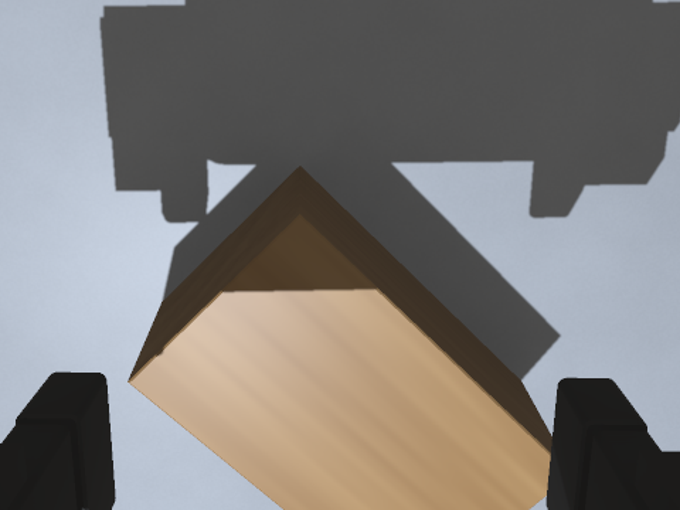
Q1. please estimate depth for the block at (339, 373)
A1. Depth: 7.0 inches.

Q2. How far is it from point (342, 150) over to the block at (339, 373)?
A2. They're about 2.4 inches apart.

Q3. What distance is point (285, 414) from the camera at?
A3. 7.1 inches or so.

